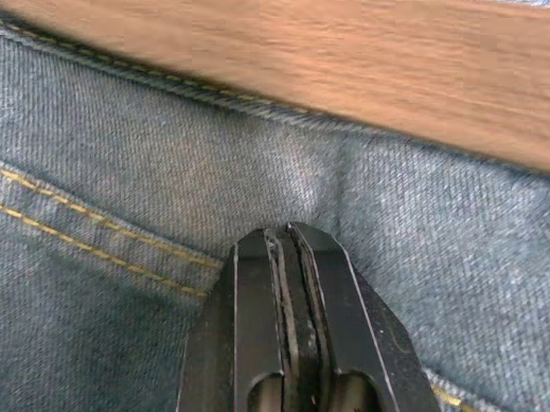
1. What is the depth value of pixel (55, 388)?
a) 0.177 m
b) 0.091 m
b) 0.091 m
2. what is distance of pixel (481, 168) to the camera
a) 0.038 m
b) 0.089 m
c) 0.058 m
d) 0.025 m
b) 0.089 m
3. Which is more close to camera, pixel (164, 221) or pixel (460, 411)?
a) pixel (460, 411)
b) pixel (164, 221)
a) pixel (460, 411)
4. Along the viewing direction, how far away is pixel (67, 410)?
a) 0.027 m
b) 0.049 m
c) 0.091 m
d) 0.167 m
c) 0.091 m
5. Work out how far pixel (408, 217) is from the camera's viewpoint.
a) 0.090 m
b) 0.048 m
a) 0.090 m
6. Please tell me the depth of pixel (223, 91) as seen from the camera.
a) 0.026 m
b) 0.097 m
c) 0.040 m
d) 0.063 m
b) 0.097 m
